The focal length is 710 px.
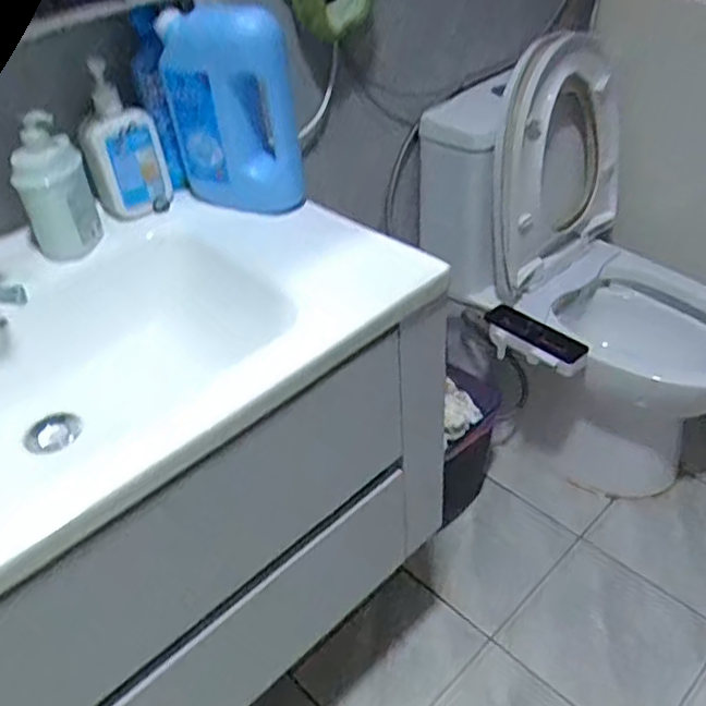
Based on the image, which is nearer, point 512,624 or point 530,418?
point 512,624

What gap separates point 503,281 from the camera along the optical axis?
1387mm

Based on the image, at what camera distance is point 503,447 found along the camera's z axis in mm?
1590

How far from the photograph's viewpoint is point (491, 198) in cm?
128.6

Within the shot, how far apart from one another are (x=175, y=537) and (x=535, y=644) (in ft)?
2.416

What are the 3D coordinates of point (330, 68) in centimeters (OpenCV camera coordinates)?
(-3.6, -45.3, 112.6)

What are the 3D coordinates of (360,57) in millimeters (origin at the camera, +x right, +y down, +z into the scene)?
(12, -484, 1160)

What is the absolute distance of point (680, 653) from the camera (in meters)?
1.206

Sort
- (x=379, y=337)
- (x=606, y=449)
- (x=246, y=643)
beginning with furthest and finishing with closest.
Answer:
(x=606, y=449), (x=246, y=643), (x=379, y=337)

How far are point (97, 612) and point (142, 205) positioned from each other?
1.587ft

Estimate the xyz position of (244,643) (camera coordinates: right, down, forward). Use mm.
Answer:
(-158, 422, 1029)

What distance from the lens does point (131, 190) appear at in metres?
0.875

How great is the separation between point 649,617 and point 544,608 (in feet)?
0.605

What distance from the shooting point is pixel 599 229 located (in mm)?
1400

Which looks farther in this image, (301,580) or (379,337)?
(301,580)

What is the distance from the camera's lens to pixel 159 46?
0.809 meters

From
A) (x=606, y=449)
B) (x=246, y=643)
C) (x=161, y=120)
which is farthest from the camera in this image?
(x=606, y=449)

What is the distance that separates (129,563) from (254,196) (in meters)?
0.453

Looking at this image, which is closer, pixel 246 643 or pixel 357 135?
pixel 246 643

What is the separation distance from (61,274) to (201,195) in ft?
0.669

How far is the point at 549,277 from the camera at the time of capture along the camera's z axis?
1410 millimetres

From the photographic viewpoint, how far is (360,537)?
40.50 inches

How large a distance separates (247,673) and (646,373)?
794mm
